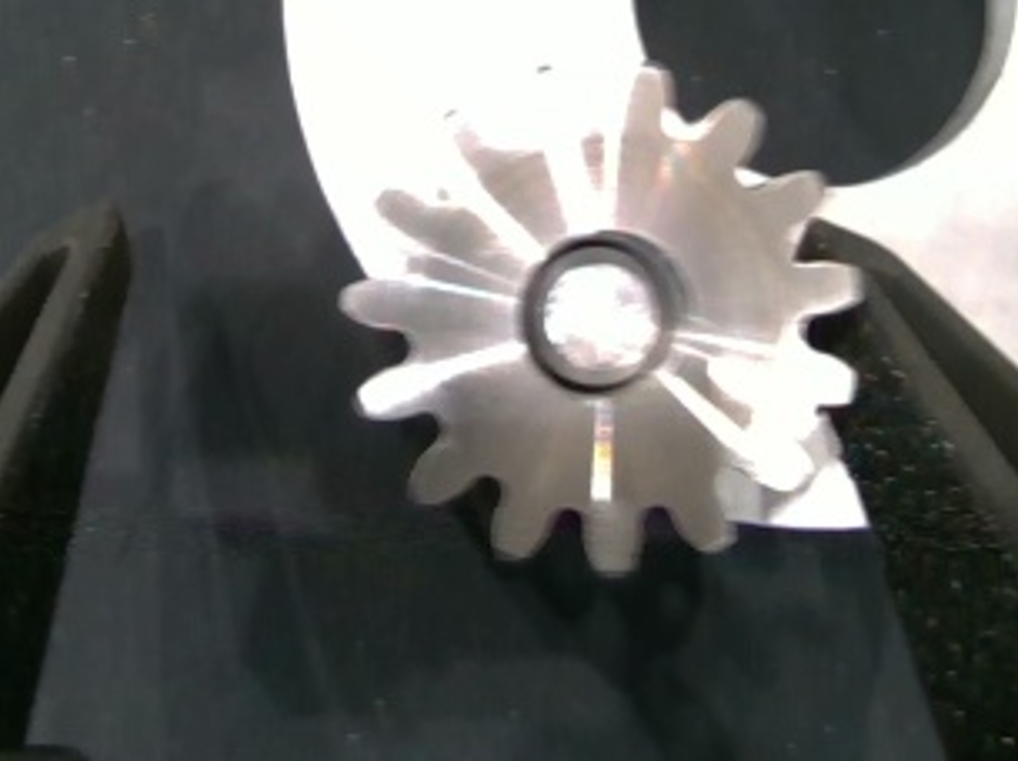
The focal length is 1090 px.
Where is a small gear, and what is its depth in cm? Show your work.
Position in the image: (605, 302)
Endpoints: (358, 404), (835, 264)
Apparent size = √((835 − 358)² + (404 − 264)²) = 497 px
True size ≈ 4.8 cm
Depth = focal length × true size / apparent size = 1090 × 4.8 / 497 = 10.5 cm
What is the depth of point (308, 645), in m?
0.140
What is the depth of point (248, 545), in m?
0.140
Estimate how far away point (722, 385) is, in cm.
10.1
